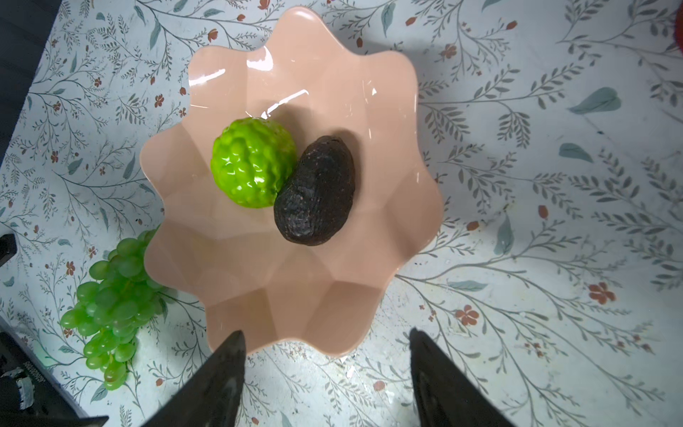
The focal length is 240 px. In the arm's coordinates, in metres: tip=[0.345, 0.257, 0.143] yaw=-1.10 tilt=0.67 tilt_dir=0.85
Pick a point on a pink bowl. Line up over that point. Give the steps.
Pink bowl: pixel (314, 288)
Where the gripper would land: (358, 300)
Gap right in the picture ≈ -0.041 m
Gap up in the picture ≈ 0.003 m
Picture right, in the arm's axes = (cos(yaw), sin(yaw)) = (cos(-1.10), sin(-1.10)) = (0.454, -0.891)
Picture up, in the arm's axes = (-sin(yaw), cos(yaw)) = (0.891, 0.454)
Move = gap right * picture right + gap up * picture up = -0.041 * (0.454, -0.891) + 0.003 * (0.891, 0.454) = (-0.016, 0.038) m
Target = tip + move = (0.345, 0.257) + (-0.016, 0.038) = (0.329, 0.295) m
Length of the move = sqrt((-0.016)^2 + 0.038^2) = 0.041 m
Lined up already (within 0.02 m)? 0.041 >= 0.02, so no
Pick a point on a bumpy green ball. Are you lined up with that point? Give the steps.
Bumpy green ball: pixel (254, 166)
Where the gripper would land: (358, 300)
Gap right in the picture ≈ -0.076 m
Gap up in the picture ≈ 0.093 m
Picture right, in the arm's axes = (cos(yaw), sin(yaw)) = (cos(-1.10), sin(-1.10)) = (0.454, -0.891)
Picture up, in the arm's axes = (-sin(yaw), cos(yaw)) = (0.891, 0.454)
Move = gap right * picture right + gap up * picture up = -0.076 * (0.454, -0.891) + 0.093 * (0.891, 0.454) = (0.048, 0.110) m
Target = tip + move = (0.345, 0.257) + (0.048, 0.110) = (0.393, 0.367) m
Length of the move = sqrt(0.048^2 + 0.110^2) = 0.120 m
Lined up (within 0.02 m)? 0.120 >= 0.02, so no
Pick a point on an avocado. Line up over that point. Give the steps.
Avocado: pixel (316, 191)
Where the gripper would land: (358, 300)
Gap right in the picture ≈ -0.029 m
Gap up in the picture ≈ 0.073 m
Picture right, in the arm's axes = (cos(yaw), sin(yaw)) = (cos(-1.10), sin(-1.10)) = (0.454, -0.891)
Picture up, in the arm's axes = (-sin(yaw), cos(yaw)) = (0.891, 0.454)
Move = gap right * picture right + gap up * picture up = -0.029 * (0.454, -0.891) + 0.073 * (0.891, 0.454) = (0.052, 0.059) m
Target = tip + move = (0.345, 0.257) + (0.052, 0.059) = (0.397, 0.316) m
Length of the move = sqrt(0.052^2 + 0.059^2) = 0.079 m
Lined up already (within 0.02 m)? 0.079 >= 0.02, so no
